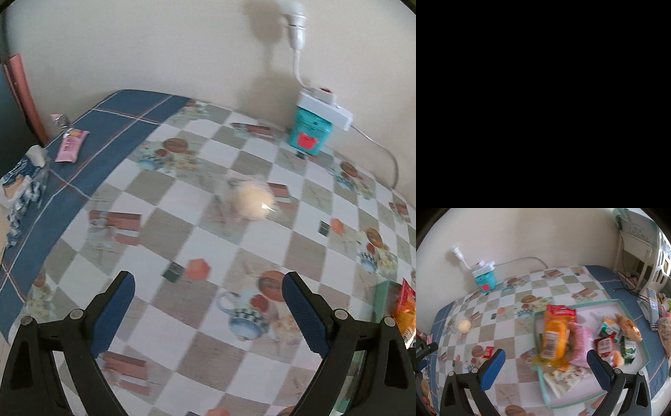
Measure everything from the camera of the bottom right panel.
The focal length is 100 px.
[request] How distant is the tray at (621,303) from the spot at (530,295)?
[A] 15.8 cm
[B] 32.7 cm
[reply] B
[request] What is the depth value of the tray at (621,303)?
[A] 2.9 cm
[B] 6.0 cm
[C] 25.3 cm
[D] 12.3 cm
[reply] C
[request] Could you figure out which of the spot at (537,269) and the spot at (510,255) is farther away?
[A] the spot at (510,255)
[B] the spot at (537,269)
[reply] B
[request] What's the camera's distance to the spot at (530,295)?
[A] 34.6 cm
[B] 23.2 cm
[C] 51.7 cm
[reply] A
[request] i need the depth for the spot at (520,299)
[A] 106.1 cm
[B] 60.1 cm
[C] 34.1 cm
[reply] C
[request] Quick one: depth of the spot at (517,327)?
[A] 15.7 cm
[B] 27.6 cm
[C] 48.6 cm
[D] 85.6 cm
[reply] B
